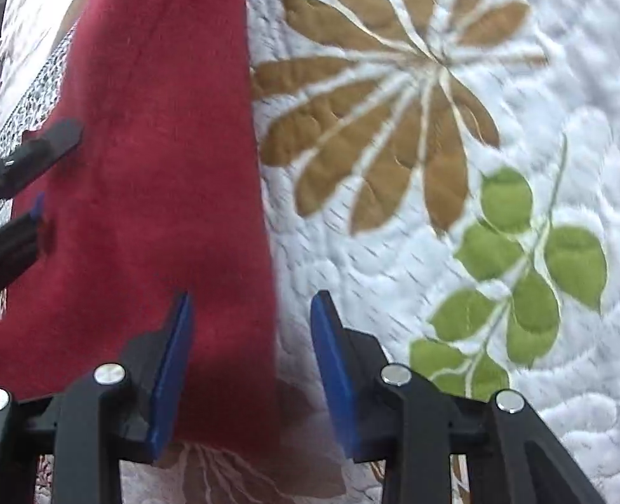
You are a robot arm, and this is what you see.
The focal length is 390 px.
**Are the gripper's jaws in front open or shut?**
Open

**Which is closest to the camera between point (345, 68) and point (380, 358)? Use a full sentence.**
Of point (345, 68) and point (380, 358), nearest the camera position is point (380, 358).

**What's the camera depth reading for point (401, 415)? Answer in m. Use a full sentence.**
From the lens, point (401, 415) is about 0.073 meters away.

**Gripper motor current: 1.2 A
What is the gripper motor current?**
1.2 A

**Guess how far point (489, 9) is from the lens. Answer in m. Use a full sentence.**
Along the camera's viewing axis, point (489, 9) is 0.104 meters out.

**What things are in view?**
A red piece of fabric, a white quilted cover with brown flowers and green leaves, and black gripper fingers with blue pads.

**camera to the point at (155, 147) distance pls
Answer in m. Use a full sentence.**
As far as I can tell, the point at (155, 147) is 0.143 meters from the camera.

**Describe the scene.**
A piece of red cloth lies on a white quilted cover printed with brown flowers and green leaves. Black gripper fingers with blue inner pads reach in from the bottom, and more dark gripper parts show at the left edge.

